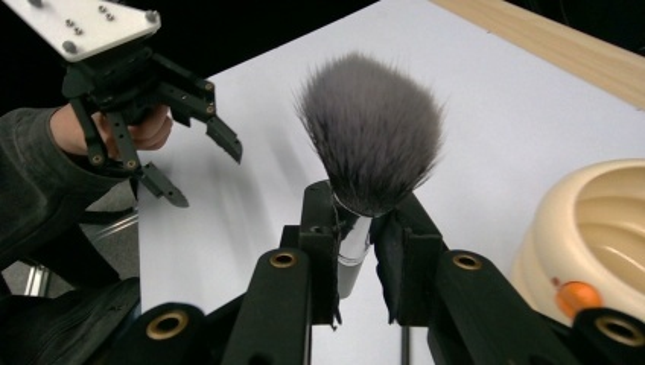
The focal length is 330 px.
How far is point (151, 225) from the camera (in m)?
0.373
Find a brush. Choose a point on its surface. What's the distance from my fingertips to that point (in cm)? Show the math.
Where the fingertips would meet: at (348, 201), depth ~ 11.2 cm
Brush: at (368, 111), depth ~ 6.7 cm
Forward = object depth - fingertip depth = 6.7 - 11.2 = -4.5 cm
Right of the fingertips ~ 0.1 cm
Down from the fingertips ~ -2.1 cm
Total distance = sqrt(forward**2 + right**2 + down**2) = sqrt((-4.5)**2 + 0.1**2 + (-2.1)**2) = 5.0 cm
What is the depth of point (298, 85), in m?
0.468
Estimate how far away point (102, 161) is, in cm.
24.3
